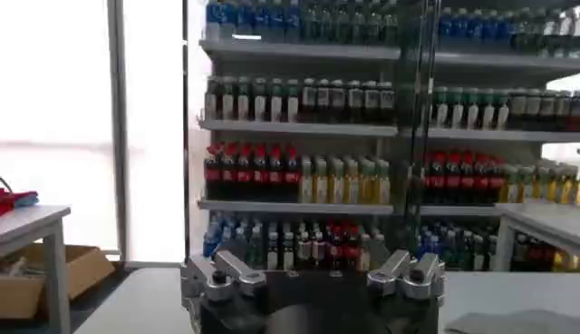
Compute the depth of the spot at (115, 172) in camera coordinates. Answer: 194.6 centimetres.
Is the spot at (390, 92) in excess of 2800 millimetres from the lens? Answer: No.
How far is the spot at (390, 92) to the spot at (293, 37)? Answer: 51.1 centimetres.
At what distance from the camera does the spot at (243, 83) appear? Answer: 133.9 centimetres.
